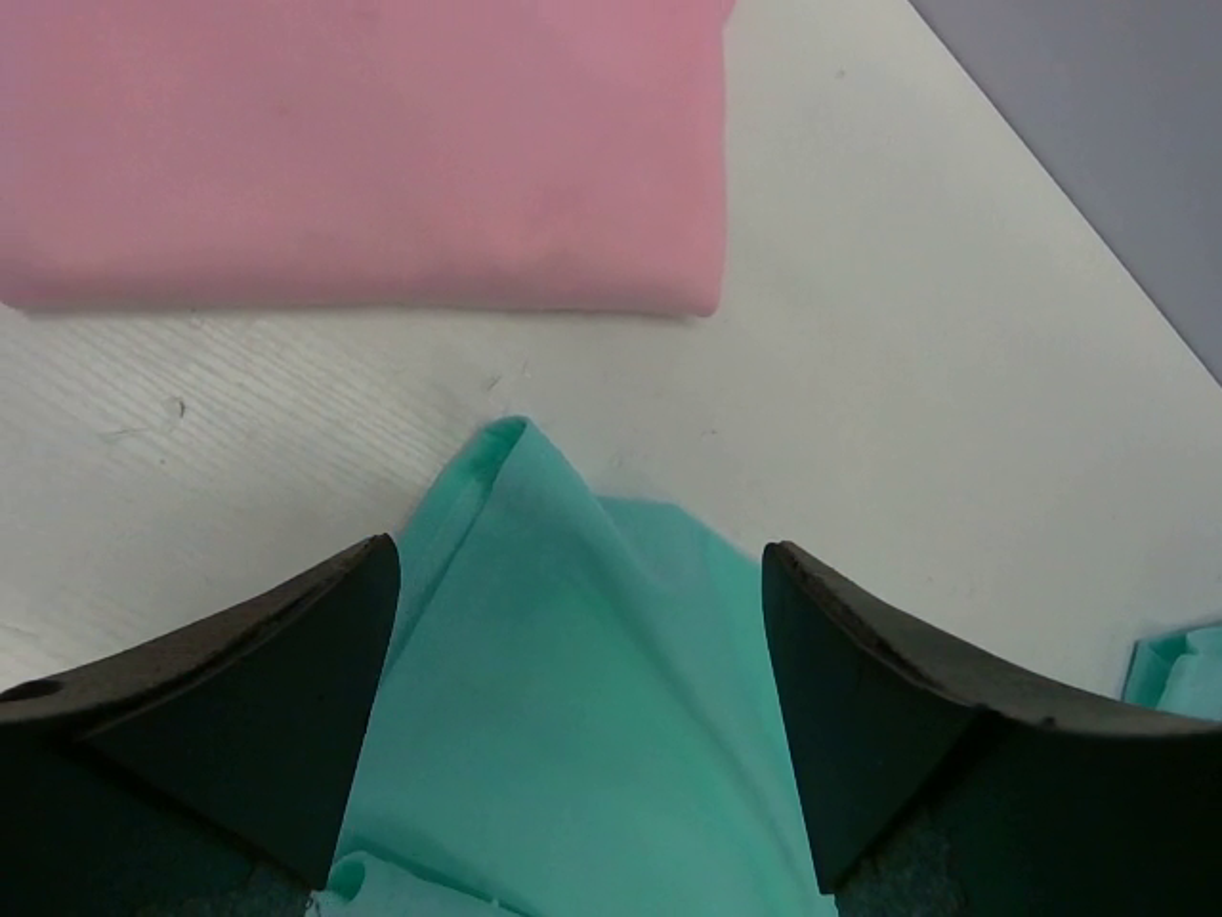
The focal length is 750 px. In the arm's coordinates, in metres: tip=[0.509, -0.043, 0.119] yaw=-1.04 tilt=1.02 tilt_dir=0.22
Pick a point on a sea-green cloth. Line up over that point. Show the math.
Sea-green cloth: at (575, 755)
Spot straight below the gripper: (458, 538)
Error right in the picture ≈ 0.041 m
Error up in the picture ≈ -0.073 m
Picture right, in the arm's axes = (cos(yaw), sin(yaw)) = (cos(-1.04), sin(-1.04)) = (0.506, -0.862)
Picture up, in the arm's axes = (-sin(yaw), cos(yaw)) = (0.862, 0.506)
Move = error right × picture right + error up × picture up = 0.041 × (0.506, -0.862) + (-0.073) × (0.862, 0.506) = (-0.042, -0.072) m
Goal = tip + move = (0.509, -0.043) + (-0.042, -0.072) = (0.467, -0.115) m
Distance to move = √((-0.042)² + (-0.072)²) = 0.083 m
Lined up before the move (within 0.02 m)? 0.083 ≥ 0.02, so no
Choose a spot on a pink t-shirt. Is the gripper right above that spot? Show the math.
Pink t-shirt: at (485, 153)
Spot straight below the gripper: (458, 538)
Error right in the picture ≈ -0.002 m
Error up in the picture ≈ 0.110 m
Picture right, in the arm's axes = (cos(yaw), sin(yaw)) = (cos(-1.04), sin(-1.04)) = (0.506, -0.862)
Picture up, in the arm's axes = (-sin(yaw), cos(yaw)) = (0.862, 0.506)
Move = error right × picture right + error up × picture up = -0.002 × (0.506, -0.862) + 0.110 × (0.862, 0.506) = (0.094, 0.057) m
Goal = tip + move = (0.509, -0.043) + (0.094, 0.057) = (0.603, 0.014) m
Distance to move = √(0.094² + 0.057²) = 0.110 m
Lined up (within 0.02 m)? 0.110 ≥ 0.02, so no
